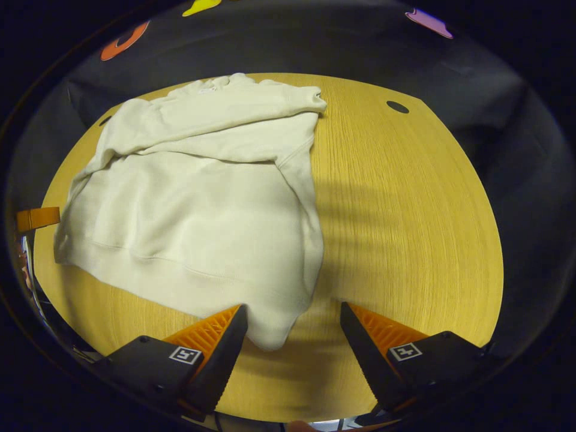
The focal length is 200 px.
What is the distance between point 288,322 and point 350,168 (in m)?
0.20

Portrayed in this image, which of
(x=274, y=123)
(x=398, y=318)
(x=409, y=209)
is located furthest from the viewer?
(x=274, y=123)

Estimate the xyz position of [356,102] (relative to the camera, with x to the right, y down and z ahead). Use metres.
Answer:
(0.139, -0.268, 0.315)

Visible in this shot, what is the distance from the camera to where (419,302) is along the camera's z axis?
0.15m

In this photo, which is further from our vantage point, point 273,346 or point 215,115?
point 215,115

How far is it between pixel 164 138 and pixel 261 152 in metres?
0.17

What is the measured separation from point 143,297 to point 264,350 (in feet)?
0.44

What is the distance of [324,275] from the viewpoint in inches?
6.40

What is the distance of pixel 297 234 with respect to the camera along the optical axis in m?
0.16

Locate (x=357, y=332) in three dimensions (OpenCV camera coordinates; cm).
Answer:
(4.5, 8.5, 9.7)

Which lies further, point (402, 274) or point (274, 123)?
point (274, 123)

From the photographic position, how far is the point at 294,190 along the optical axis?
0.18 m

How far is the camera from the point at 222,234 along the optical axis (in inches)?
6.48

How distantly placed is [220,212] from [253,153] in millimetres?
83

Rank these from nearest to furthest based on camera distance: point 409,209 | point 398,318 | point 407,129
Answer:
point 398,318, point 409,209, point 407,129

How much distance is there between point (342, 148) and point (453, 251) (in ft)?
0.70

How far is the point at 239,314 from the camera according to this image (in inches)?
4.89

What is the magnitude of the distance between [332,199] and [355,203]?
0.03 m

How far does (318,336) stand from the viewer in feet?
0.44

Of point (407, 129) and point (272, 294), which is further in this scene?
point (407, 129)

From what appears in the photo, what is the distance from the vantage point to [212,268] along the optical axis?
151mm

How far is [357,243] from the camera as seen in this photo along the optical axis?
177 mm

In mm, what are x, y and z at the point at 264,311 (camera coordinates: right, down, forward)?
(-19, 86, 136)
